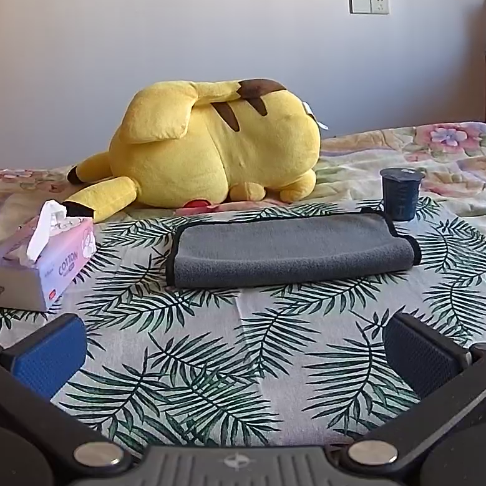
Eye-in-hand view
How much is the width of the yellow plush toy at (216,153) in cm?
22

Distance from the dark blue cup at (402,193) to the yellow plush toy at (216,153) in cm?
32

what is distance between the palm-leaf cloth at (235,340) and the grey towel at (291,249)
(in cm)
17

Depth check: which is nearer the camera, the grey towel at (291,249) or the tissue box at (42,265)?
tissue box

